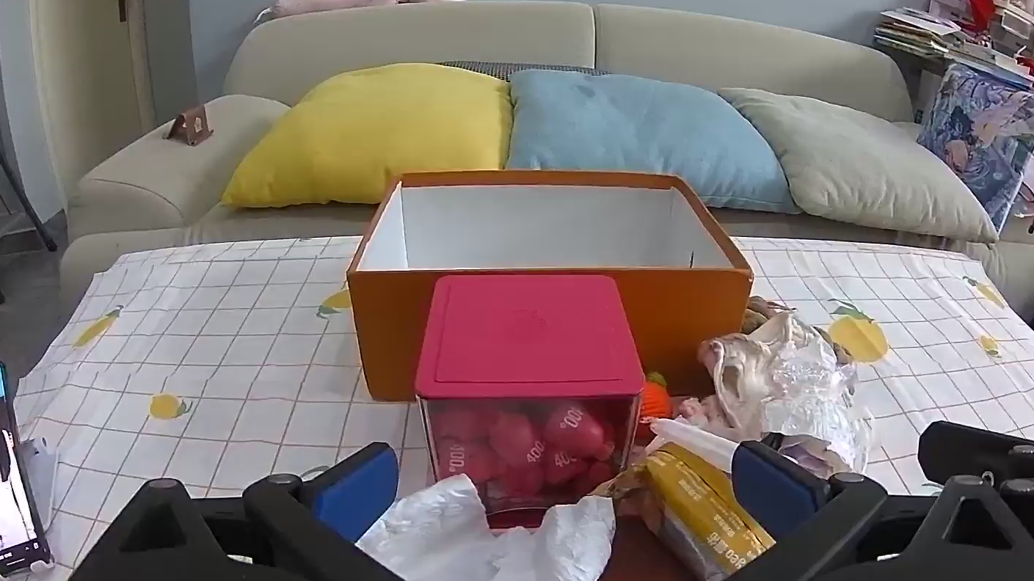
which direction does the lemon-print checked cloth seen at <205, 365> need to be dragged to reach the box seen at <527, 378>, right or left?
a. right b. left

a

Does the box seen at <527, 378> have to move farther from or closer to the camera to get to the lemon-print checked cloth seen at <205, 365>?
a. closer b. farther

b

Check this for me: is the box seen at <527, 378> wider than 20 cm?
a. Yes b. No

b

